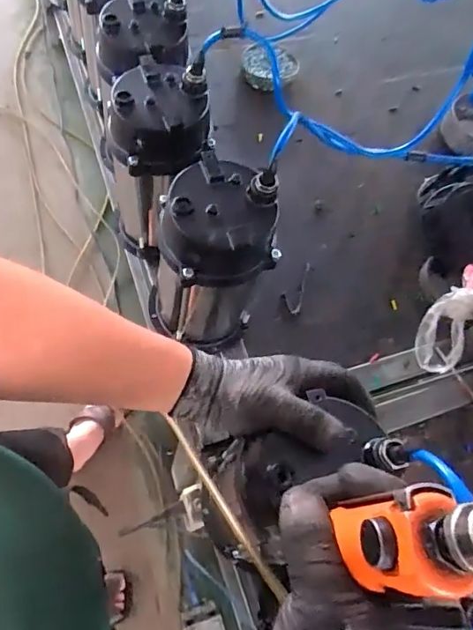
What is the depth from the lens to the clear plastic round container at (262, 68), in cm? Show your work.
Edge pixels: (241, 68), (299, 68)
Actual span across the line of sight: about 11.2 cm
Span in pixels = 299 - 241 = 58 px
Focal length: about 500 px
Depth = focal length * actual span / span in pixels = 500 * 11.2 / 58 = 96.6 cm
